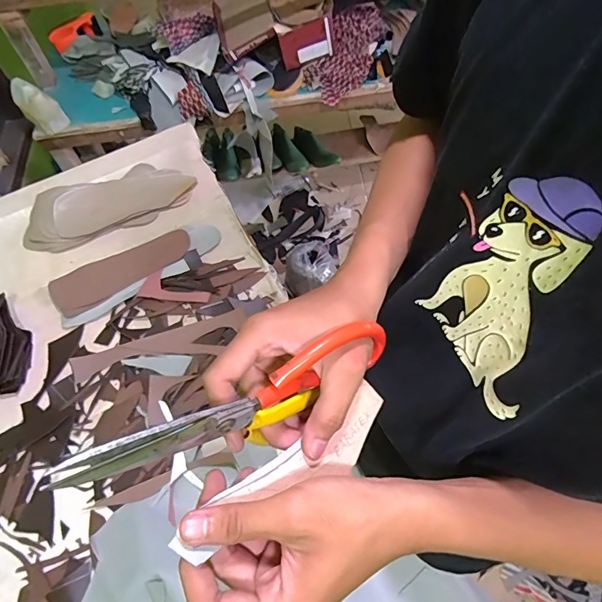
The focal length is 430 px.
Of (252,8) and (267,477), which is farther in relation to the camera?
(252,8)

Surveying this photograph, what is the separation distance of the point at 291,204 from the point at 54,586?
1.366 m

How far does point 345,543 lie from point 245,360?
11.5 cm

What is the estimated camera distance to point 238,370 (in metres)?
0.266

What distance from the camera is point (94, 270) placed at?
2.495ft

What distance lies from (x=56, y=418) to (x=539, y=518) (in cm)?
63.5

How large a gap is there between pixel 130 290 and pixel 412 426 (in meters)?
0.548

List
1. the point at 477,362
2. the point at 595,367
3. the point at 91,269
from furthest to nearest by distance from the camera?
the point at 91,269
the point at 477,362
the point at 595,367

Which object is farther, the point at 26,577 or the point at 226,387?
the point at 26,577

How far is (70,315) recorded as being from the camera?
2.348 feet

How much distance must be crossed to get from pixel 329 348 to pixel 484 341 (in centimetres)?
10.6

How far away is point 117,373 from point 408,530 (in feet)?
1.816

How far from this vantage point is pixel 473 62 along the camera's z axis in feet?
0.781

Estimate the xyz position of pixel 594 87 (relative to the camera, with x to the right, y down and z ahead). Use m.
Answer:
(0.122, -0.088, 0.179)

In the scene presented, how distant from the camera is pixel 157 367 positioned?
667 mm

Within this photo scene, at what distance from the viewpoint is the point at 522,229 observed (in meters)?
0.230

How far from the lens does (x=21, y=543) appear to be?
1.878ft

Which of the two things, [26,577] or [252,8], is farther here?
[252,8]

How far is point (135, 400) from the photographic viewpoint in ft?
2.120

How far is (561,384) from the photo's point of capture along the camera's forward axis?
8.71 inches

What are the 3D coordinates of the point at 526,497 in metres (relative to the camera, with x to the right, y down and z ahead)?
(0.145, 0.126, 0.277)

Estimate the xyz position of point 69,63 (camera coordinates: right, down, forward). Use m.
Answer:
(-0.624, -0.640, 1.164)

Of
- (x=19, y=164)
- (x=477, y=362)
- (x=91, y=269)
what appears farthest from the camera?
(x=19, y=164)
